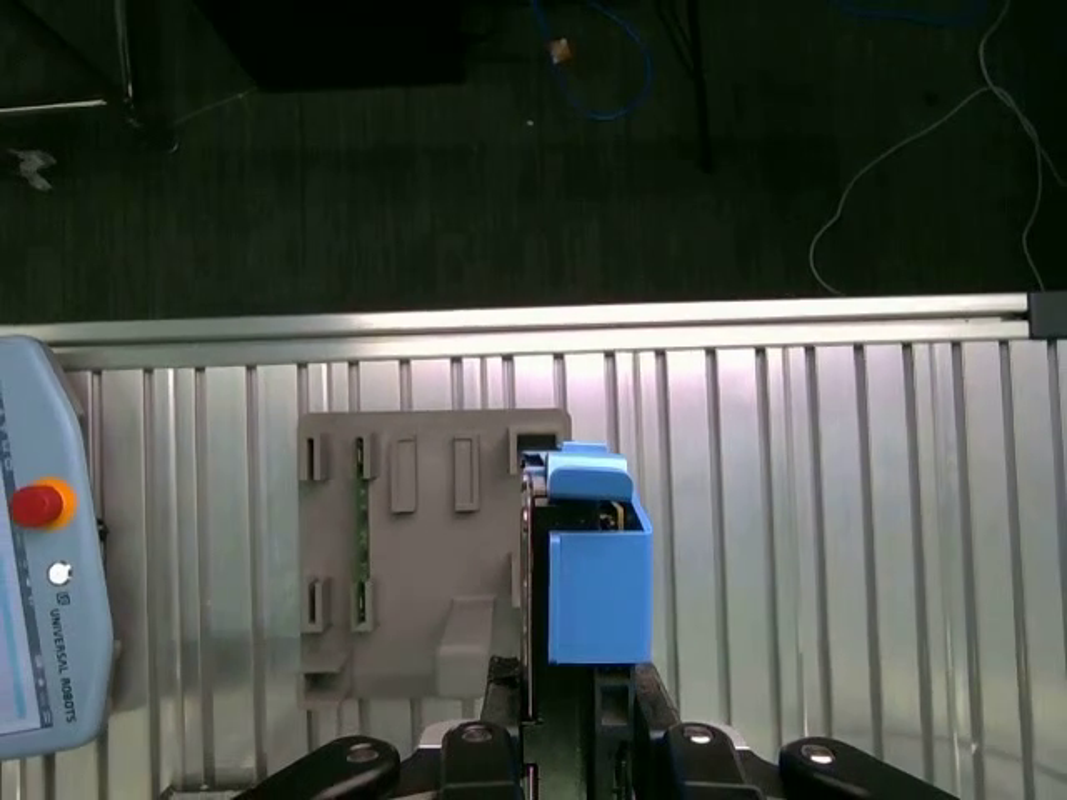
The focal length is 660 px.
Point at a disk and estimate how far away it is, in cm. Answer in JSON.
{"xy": [596, 584], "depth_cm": 12.1}
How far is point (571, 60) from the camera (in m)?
1.337
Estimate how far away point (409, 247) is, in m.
1.318
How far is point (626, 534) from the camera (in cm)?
12.2
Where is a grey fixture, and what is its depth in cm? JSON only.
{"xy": [419, 569], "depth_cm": 49.7}
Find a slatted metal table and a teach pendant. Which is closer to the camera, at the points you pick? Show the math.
Slatted metal table: pixel (834, 552), depth ≈ 51.5 cm
Teach pendant: pixel (42, 584), depth ≈ 45.8 cm
Comparison: 45.8 < 51.5
Closer to the camera: teach pendant
